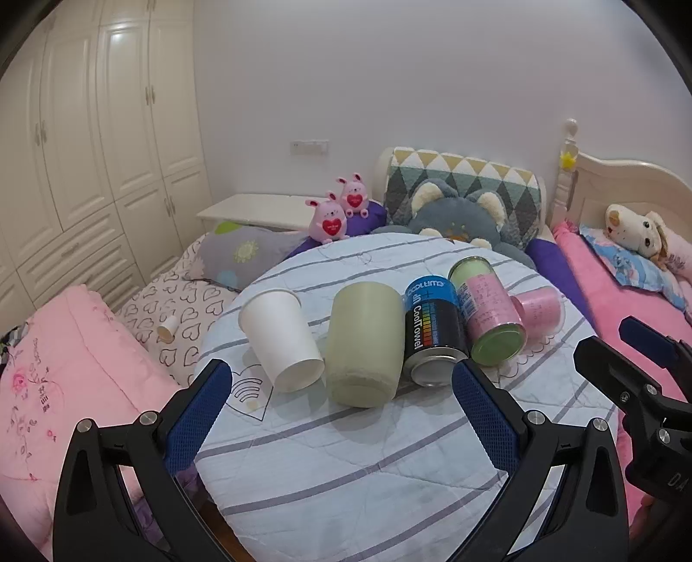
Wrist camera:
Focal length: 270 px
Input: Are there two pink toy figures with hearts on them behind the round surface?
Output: Yes, two pink toy figures with hearts stand behind it.
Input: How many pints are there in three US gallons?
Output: 24 pints
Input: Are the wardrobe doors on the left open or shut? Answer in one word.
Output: Shut
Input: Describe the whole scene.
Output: A bedroom is seen past the black and blue jaws of a gripper. Several cups and cans sit in a row on a round surface with a striped, light-coloured cover. Around it are pink bedding, plush toys, cushions and a cream wardrobe.
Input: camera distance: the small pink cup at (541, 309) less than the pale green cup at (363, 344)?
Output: no
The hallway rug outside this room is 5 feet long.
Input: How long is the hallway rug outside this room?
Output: The hallway rug is 5 feet long.
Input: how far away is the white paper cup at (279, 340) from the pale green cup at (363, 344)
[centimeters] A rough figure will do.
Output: 7
